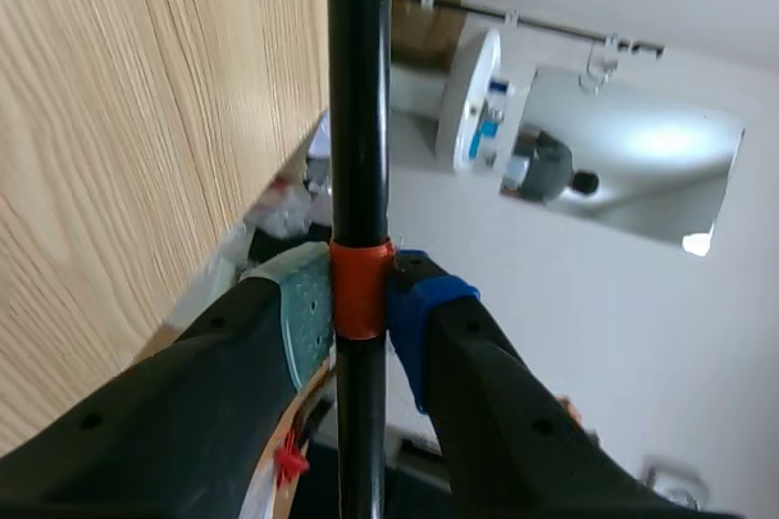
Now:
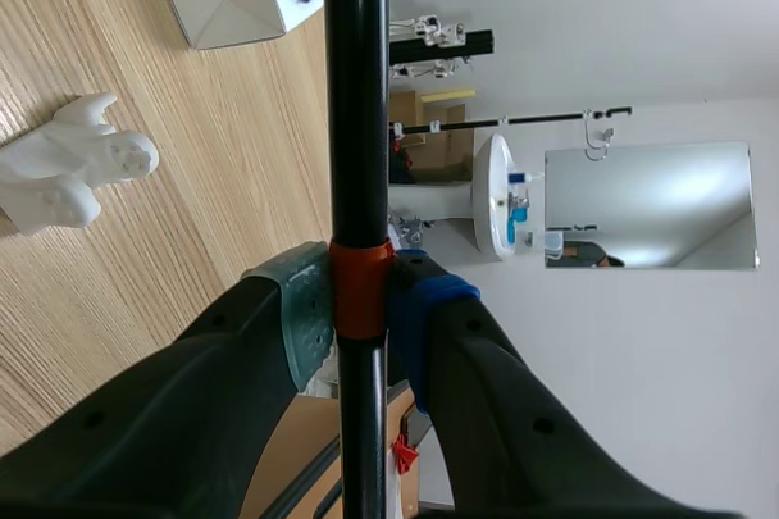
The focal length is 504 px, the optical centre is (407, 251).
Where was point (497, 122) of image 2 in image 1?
[502, 17]
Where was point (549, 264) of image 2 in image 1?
[503, 192]
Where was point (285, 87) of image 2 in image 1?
out of view
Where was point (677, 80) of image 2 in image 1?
[707, 26]
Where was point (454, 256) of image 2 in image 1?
[405, 155]
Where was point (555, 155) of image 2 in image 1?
[546, 72]
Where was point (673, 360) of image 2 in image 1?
[595, 321]
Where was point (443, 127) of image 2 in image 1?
[437, 2]
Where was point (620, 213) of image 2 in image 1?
[594, 157]
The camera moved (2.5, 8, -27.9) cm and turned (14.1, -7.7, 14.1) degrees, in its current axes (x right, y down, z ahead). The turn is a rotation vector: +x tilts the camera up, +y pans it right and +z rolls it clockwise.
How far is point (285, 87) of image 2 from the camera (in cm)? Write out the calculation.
Match in image 1: out of view, so can't triangulate
Estimated depth ≈ 49.0 cm
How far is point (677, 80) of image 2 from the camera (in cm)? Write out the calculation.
Match in image 1: (707, 26)
Lens distortion: small
With the camera's turn undone = (707, 26) rotated by (-14.1, 7.7, -14.1) degrees = (721, 78)
Parallax in x = 721 - 677 = 44 px
Pixels from centre = 721 - 407 = 314 px
Depth = (focal length · move right - pixels from centre · move ahead) / parallax = (504 · 2.5 - 314 · (-27.9)) / 44 = (1260 - (-8760.6)) / 44 = 10020.6 / 44 = 227.7 cm
